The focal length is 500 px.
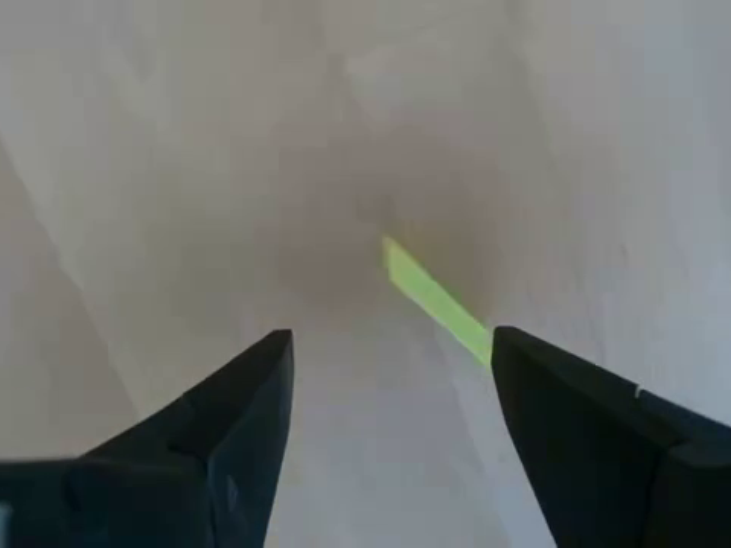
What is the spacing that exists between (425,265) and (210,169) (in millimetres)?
68

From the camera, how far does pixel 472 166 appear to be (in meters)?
0.145

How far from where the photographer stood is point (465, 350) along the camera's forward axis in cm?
15.6

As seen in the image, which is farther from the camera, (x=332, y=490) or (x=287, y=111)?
(x=332, y=490)

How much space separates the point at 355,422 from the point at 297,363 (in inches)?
1.07

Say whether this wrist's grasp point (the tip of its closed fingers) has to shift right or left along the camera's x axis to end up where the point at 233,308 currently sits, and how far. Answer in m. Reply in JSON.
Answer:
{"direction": "left", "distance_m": 0.046}

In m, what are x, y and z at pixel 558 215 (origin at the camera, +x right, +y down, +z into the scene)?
(0.057, -0.018, 0.150)

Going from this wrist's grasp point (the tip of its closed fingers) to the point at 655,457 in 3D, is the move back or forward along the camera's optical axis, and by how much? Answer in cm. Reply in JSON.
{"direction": "back", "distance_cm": 4.9}

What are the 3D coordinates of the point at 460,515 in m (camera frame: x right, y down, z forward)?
(0.032, 0.082, 0.168)

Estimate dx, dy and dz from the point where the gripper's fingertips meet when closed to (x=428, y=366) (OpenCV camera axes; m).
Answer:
(0.013, 0.010, 0.047)

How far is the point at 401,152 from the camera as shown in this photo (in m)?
0.143

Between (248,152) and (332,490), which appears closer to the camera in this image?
(248,152)

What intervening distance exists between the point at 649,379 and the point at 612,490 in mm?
112

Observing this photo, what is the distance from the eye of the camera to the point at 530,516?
0.171 m

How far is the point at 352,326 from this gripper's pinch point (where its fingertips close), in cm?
4.4

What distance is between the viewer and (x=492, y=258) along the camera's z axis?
0.151m

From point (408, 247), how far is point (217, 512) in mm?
100

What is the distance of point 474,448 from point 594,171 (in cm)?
9.5

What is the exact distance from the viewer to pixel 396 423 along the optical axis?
0.160 metres

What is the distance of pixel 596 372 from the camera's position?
8.4cm

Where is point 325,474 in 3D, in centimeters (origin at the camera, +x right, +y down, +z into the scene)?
(-1.3, 6.5, 16.1)

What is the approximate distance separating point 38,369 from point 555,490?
0.146 m

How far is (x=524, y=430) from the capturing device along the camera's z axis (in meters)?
0.092

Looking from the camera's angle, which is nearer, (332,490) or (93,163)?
(93,163)

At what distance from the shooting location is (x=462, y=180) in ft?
0.478
